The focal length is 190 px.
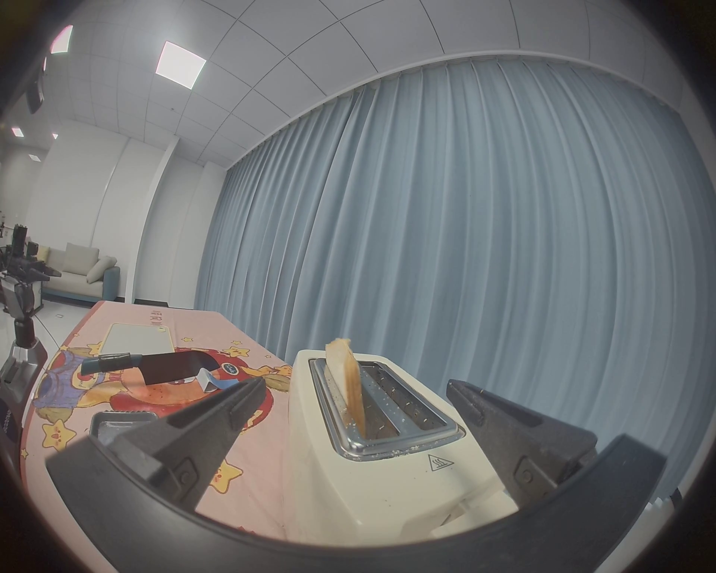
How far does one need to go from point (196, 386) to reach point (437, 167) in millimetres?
1244

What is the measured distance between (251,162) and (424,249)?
2917 millimetres

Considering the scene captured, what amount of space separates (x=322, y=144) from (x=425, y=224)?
1.232 meters

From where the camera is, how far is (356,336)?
0.972 meters

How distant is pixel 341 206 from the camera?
3.953 feet

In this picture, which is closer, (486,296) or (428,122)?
(486,296)

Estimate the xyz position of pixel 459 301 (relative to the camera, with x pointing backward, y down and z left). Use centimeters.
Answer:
(-76.9, 6.8, -43.3)

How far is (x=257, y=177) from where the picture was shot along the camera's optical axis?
2.048 meters

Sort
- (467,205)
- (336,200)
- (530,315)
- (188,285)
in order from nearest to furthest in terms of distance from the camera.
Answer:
(530,315) → (467,205) → (336,200) → (188,285)

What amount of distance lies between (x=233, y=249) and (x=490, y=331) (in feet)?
8.226

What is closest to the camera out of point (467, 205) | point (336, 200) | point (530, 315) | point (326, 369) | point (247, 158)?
point (326, 369)

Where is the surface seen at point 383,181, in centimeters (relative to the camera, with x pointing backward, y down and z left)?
(-101.8, -59.5, -14.4)

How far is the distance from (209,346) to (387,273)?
30.66 inches

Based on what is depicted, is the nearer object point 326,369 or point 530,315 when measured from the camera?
point 326,369

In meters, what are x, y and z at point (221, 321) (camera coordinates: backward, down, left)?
(-0.740, 0.156, 0.602)

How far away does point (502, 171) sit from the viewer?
2.238 ft

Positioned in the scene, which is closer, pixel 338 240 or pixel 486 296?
pixel 486 296

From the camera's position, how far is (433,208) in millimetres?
862

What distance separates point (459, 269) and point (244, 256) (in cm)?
192.7

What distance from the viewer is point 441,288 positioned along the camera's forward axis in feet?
2.583

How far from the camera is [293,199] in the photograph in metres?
1.480

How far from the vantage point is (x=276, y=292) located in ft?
4.440

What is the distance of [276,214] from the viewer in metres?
1.590
